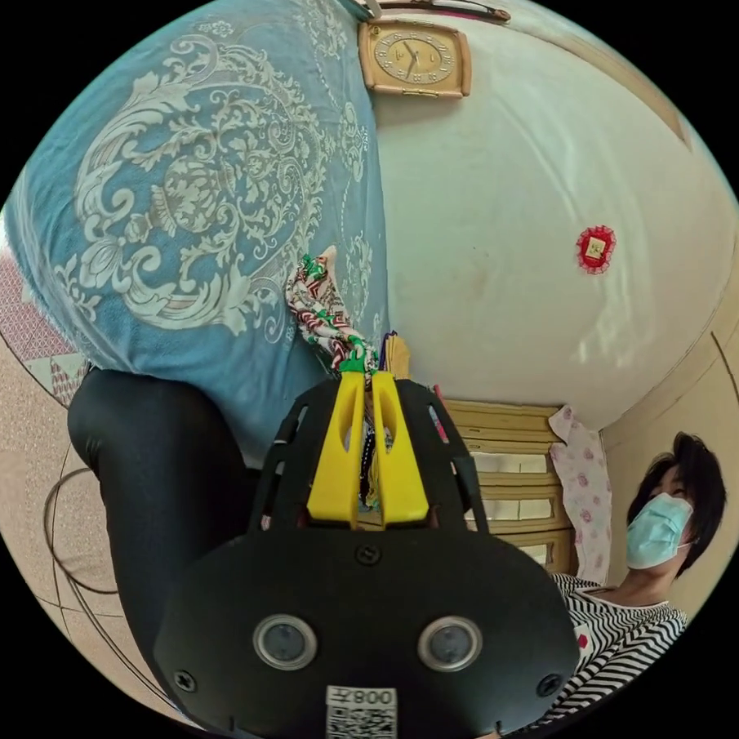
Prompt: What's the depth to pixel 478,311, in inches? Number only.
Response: 62.9

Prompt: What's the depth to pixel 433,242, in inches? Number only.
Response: 49.5

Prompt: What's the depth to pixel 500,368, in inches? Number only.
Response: 80.1

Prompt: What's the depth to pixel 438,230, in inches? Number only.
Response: 47.0

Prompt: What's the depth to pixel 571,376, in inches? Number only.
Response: 73.9

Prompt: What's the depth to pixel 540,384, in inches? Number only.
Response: 81.5

